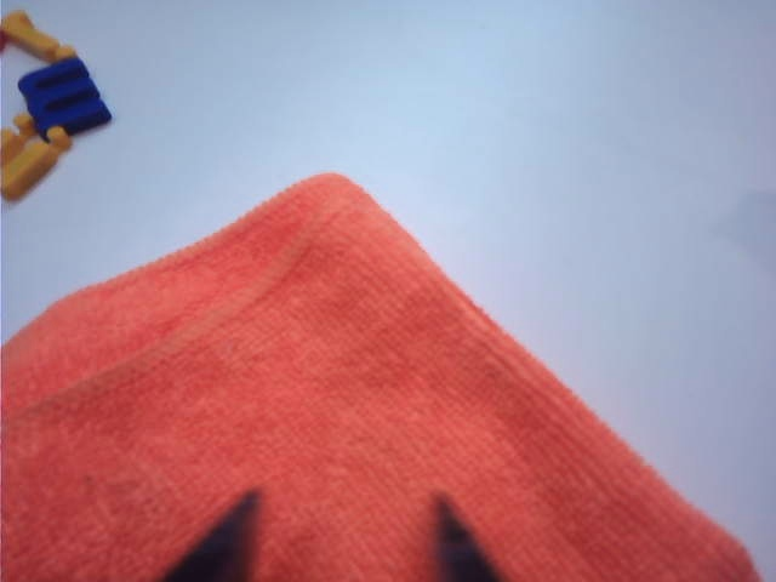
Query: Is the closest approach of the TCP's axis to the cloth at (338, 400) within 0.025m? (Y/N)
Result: Y
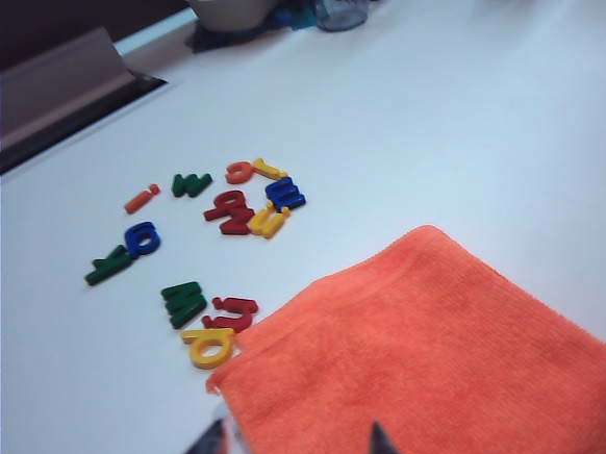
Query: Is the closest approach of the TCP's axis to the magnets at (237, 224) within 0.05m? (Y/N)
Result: N
